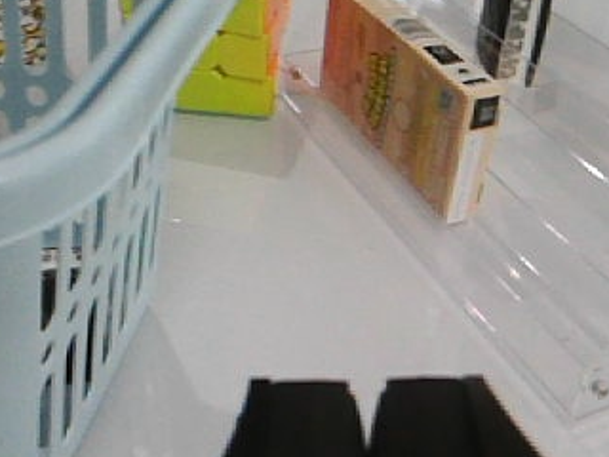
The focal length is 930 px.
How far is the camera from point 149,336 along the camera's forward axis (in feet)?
1.43

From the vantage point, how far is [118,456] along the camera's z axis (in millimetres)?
381

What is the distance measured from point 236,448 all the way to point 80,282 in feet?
0.73

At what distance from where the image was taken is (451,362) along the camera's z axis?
435 mm

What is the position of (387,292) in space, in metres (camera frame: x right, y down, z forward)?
(0.042, 0.032, 0.472)

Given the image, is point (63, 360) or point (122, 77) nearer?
point (122, 77)

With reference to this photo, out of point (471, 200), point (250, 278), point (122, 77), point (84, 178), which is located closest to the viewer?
point (84, 178)

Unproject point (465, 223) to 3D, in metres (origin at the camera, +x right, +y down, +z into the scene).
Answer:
(0.090, -0.003, 0.521)

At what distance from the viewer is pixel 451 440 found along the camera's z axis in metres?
0.10

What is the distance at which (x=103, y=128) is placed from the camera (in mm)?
233

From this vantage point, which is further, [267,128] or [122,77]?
[267,128]

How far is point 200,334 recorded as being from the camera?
44.0 cm

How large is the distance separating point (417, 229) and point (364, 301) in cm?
7.1

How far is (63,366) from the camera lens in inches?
12.52

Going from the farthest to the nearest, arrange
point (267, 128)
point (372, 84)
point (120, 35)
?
point (267, 128), point (372, 84), point (120, 35)

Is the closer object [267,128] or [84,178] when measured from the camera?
[84,178]

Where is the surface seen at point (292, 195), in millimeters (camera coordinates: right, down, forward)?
(-7, -19, 533)

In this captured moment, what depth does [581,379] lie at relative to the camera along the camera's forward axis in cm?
40.5

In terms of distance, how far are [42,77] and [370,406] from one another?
202mm

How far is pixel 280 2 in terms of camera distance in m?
0.59

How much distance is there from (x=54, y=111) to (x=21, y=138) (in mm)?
14

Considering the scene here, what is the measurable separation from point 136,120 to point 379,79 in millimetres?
304
